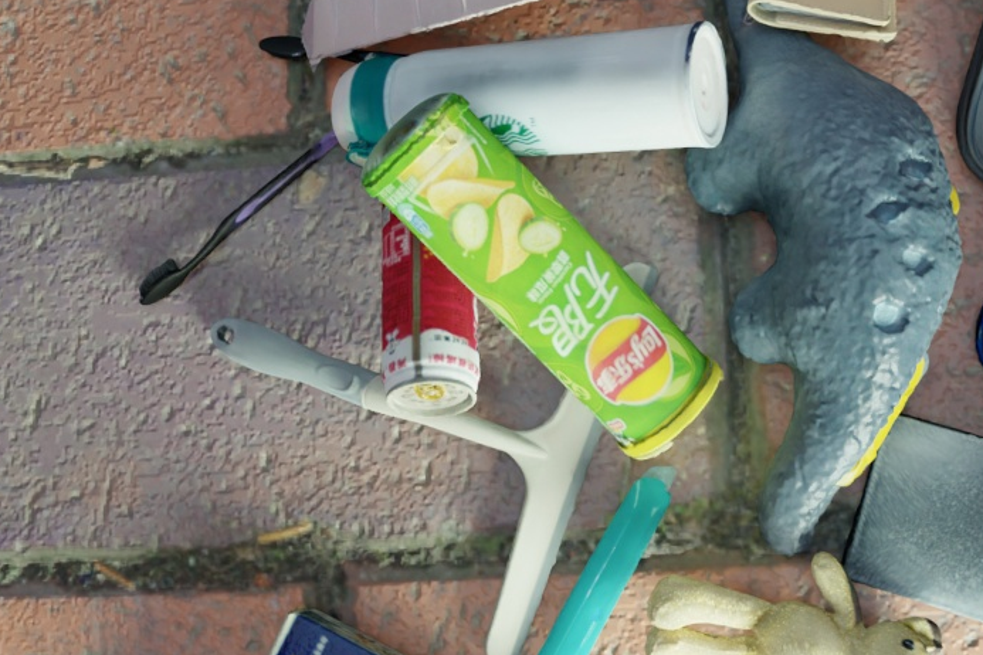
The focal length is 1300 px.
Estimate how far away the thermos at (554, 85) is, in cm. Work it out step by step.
Edges: (330, 107), (729, 82)
True size across the view ≈ 22.5 cm
Size in the image = √((729 - 330)² + (107 - 82)²) = 400 px
Depth = focal length × true size / size in the image = 1300 × 22.5 / 400 = 73.1 cm
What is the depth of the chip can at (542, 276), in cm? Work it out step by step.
Edges: (394, 124), (690, 424)
True size across the view ≈ 22.6 cm
Size in the image = √((690 - 394)² + (424 - 124)²) = 421 px
Depth = focal length × true size / size in the image = 1300 × 22.6 / 421 = 69.8 cm
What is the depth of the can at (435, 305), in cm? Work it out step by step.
Edges: (395, 217), (403, 412)
True size across the view ≈ 11.0 cm
Size in the image = √((403 - 395)² + (412 - 217)²) = 195 px
Depth = focal length × true size / size in the image = 1300 × 11.0 / 195 = 73.3 cm
